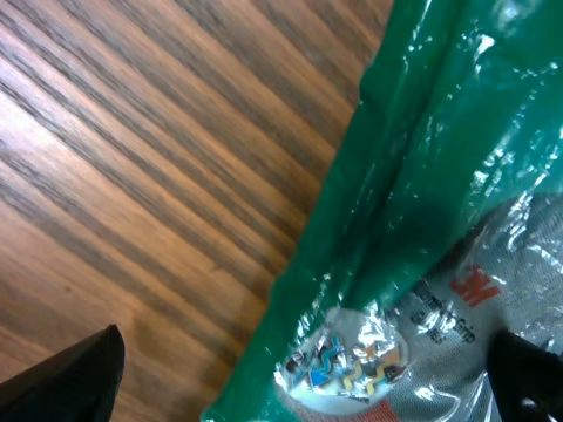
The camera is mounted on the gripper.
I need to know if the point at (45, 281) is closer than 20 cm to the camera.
Yes
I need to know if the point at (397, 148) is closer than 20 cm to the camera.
Yes
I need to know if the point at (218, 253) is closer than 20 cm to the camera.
Yes
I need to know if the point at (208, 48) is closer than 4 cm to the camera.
No
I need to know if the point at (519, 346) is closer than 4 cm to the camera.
No
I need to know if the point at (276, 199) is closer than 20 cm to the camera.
Yes
